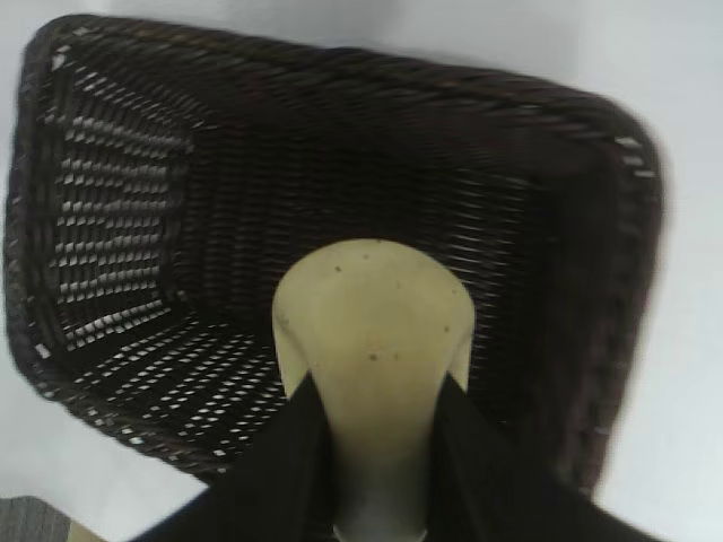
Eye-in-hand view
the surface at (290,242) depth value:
34.7 centimeters.
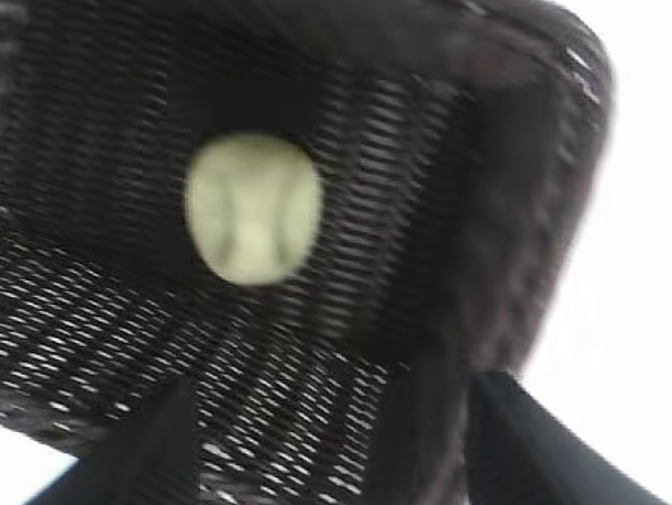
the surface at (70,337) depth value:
33.9 centimeters.
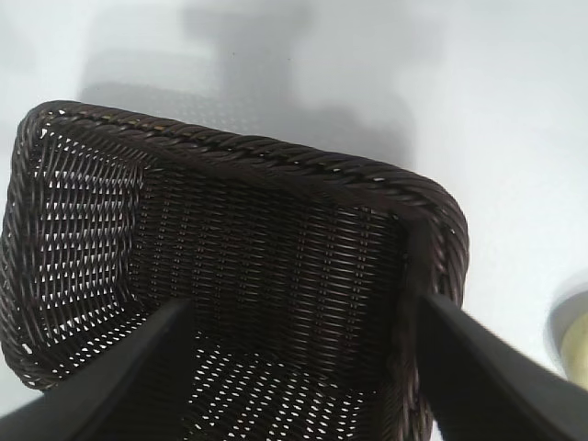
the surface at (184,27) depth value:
39.2 centimeters.
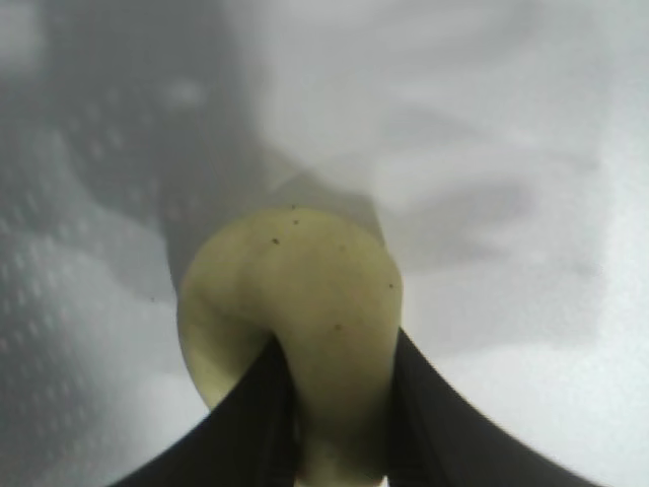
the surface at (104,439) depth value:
16.9 centimeters.
